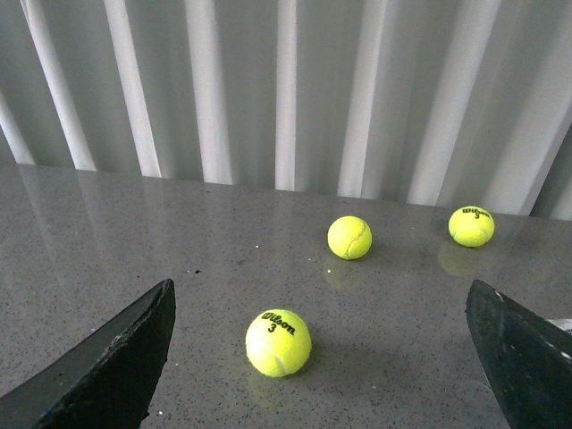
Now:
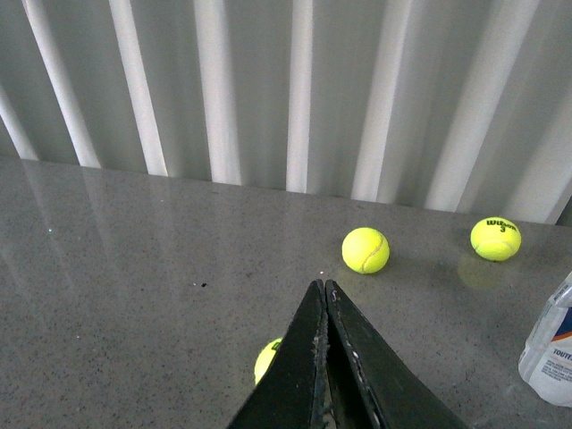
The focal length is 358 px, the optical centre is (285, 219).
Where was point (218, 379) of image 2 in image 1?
[212, 352]
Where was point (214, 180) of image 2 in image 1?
[206, 180]
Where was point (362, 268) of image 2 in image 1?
[346, 253]
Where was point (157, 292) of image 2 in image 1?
[153, 279]
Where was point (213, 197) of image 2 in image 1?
[205, 196]
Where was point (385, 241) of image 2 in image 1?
[368, 228]
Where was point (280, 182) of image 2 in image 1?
[269, 181]
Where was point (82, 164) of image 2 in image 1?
[78, 168]
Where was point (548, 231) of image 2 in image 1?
[521, 221]
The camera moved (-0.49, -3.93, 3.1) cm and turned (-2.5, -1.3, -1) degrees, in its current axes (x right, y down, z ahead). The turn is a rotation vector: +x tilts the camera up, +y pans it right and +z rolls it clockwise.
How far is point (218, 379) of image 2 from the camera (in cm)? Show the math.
Same point in image 1: (212, 352)
Lens distortion: small
With the camera's turn undone = (212, 352) rotated by (2.5, 1.3, 1) degrees = (219, 333)
Disparity in y = 333 − 379 = -46 px
Pixels from centre = 333 − 219 = 114 px
Depth = (focal length × move down − pixels from centre × move ahead) / disparity = (358 × (-3.93) − 114 × 3.1) / (-46) = (-1406.94 − 353.4) / (-46) = -1760.34 / (-46) = 38.3 cm
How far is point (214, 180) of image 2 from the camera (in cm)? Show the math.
Same point in image 1: (206, 180)
Lens distortion: small
With the camera's turn undone = (206, 180) rotated by (2.5, 1.3, 1) degrees = (215, 163)
Disparity in y = 163 − 180 = -17 px
Pixels from centre = 163 − 219 = -56 px
Depth = (focal length × move down − pixels from centre × move ahead) / disparity = (358 × (-3.93) − (-56) × 3.1) / (-17) = (-1406.94 − (-173.6)) / (-17) = -1233.34 / (-17) = 72.5 cm
